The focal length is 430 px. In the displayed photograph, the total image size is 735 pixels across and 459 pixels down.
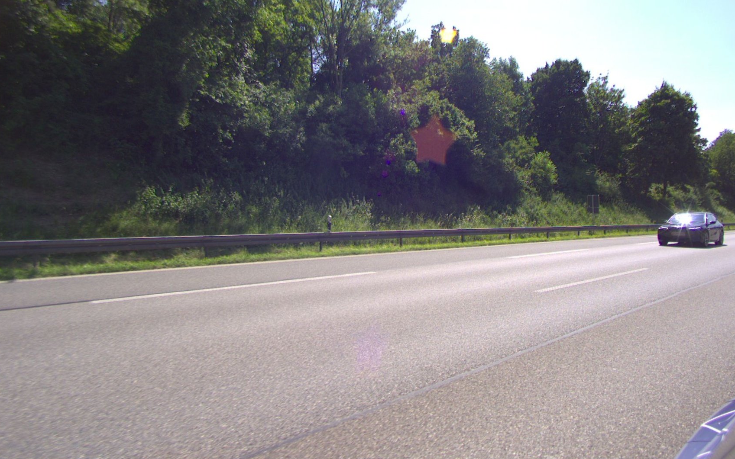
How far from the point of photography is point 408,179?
28.0 meters

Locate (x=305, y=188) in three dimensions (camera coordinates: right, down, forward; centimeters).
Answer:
(-308, -196, 2114)

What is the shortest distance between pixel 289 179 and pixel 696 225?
64.6ft

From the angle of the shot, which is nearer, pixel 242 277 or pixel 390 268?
pixel 242 277

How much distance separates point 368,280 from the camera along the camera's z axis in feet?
30.6

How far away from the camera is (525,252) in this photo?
53.1ft

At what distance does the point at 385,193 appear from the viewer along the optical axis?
24.9 metres

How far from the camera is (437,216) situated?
25.2m

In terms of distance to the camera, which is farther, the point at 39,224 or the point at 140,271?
the point at 39,224

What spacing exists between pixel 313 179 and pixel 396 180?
19.0ft

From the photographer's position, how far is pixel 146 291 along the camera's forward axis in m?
7.94

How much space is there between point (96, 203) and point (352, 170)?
13572 mm

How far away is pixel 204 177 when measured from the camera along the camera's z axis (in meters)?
18.5

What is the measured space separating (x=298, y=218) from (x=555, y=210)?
24814 mm

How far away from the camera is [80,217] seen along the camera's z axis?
1408 cm

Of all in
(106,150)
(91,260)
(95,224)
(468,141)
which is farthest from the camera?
(468,141)

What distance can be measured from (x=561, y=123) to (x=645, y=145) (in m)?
10.6

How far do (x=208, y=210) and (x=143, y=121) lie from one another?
4553 mm

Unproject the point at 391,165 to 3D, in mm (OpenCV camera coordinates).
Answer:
(1329, -3473, 24009)

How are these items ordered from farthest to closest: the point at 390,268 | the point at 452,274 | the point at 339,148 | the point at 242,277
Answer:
1. the point at 339,148
2. the point at 390,268
3. the point at 452,274
4. the point at 242,277

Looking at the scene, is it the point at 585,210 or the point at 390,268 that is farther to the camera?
the point at 585,210

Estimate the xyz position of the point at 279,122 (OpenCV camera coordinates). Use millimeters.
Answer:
(-4400, -5132, 21237)

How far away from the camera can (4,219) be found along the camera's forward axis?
41.2 feet
